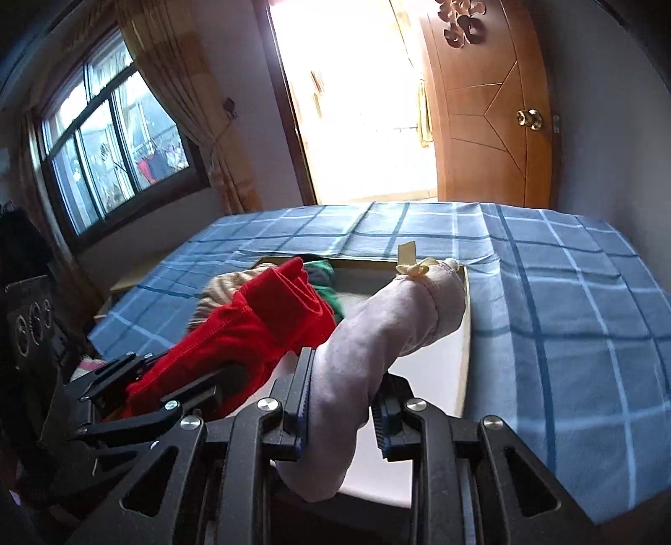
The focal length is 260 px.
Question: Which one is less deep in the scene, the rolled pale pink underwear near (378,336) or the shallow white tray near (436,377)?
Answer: the rolled pale pink underwear

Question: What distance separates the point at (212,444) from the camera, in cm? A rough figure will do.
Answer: approx. 6 cm

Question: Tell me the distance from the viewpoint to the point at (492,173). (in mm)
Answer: approx. 775 mm

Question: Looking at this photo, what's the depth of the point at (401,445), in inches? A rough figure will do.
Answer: approx. 3 in

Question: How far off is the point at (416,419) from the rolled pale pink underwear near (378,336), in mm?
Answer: approx. 33 mm

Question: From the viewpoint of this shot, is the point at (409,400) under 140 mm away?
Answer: yes

